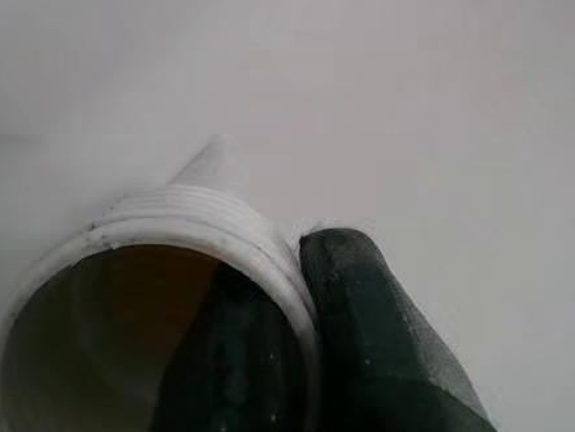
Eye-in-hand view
**Question:** Tell me the distance from the viewpoint to pixel [41, 393].
**Answer:** It's 8.0 cm away.

**Question:** Looking at this photo, what's the depth of pixel [336, 288]?
**Answer:** 7.2 cm or so.

**Question:** Is distance camera to pixel [275, 281] smaller than 4.7 cm? (yes/no)
**Answer:** No

